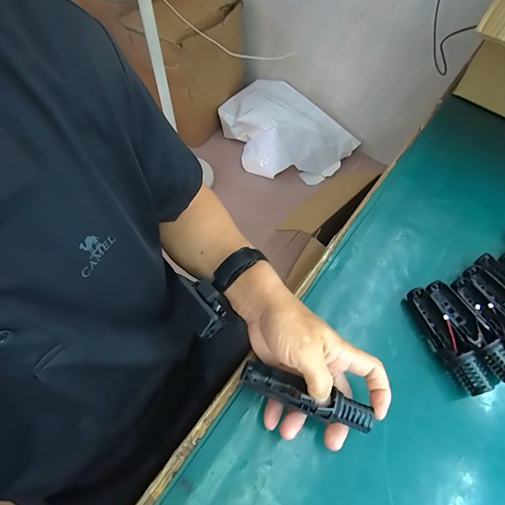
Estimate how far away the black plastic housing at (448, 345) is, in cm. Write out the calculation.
Endpoints: (413, 288), (494, 388)
Real span ≈ 14.3 cm
Apparent span = √((494 − 413)² + (388 − 288)²) = 129 px
Focal length ≈ 320 px
Distance = focal length × real span / apparent span = 320 × 14.3 / 129 = 35.5 cm
